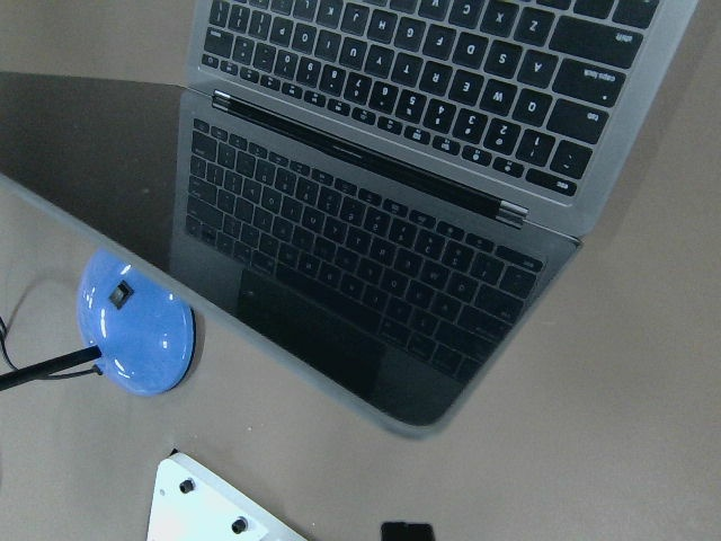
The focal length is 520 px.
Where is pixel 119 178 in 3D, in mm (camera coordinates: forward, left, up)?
(189, 88, 33)

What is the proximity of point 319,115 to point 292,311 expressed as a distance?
0.23m

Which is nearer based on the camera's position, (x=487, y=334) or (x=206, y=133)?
(x=487, y=334)

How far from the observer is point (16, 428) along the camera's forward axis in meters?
0.61

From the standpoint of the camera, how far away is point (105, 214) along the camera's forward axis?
0.16 m

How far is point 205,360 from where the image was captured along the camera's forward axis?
436mm

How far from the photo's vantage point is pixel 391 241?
204 mm

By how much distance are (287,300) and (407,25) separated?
0.22 m

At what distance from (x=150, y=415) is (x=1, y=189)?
0.953 ft

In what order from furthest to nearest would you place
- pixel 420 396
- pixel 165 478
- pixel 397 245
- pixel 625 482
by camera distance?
pixel 165 478
pixel 625 482
pixel 397 245
pixel 420 396

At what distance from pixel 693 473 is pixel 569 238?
0.14 metres

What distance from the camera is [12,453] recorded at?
62.4 cm

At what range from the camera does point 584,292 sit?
0.28 meters

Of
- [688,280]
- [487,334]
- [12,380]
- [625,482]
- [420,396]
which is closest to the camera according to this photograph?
[420,396]

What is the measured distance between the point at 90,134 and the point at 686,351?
11.91 inches

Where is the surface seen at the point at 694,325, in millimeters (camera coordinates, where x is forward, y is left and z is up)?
(261, -167, -28)

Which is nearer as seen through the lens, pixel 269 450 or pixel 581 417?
pixel 581 417

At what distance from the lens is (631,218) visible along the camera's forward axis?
0.875 ft

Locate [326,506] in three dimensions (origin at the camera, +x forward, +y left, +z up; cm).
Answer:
(39.6, 2.7, -18.1)

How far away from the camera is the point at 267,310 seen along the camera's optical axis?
134 mm

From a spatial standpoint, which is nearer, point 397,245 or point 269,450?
point 397,245

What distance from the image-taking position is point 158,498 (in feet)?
1.55

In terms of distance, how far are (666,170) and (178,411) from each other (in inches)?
16.30
